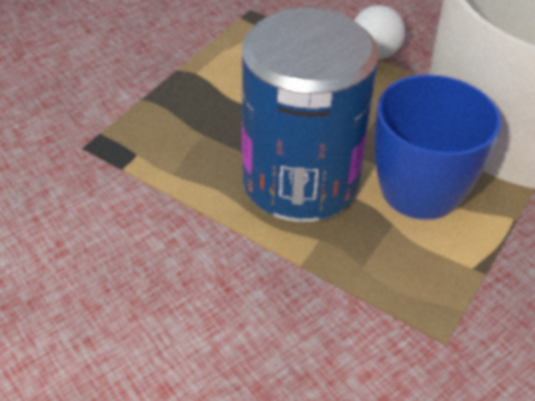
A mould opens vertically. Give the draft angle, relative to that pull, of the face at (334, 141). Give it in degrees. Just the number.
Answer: 0
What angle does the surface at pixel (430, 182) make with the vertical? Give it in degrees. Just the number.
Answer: 6
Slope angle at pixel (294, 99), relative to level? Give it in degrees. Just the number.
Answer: 90
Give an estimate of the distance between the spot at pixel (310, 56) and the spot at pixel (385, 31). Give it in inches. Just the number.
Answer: 7
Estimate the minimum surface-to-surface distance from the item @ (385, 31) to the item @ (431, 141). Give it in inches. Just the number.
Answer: 4
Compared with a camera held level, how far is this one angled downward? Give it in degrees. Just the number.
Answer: 48
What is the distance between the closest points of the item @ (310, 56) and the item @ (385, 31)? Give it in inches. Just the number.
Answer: 4
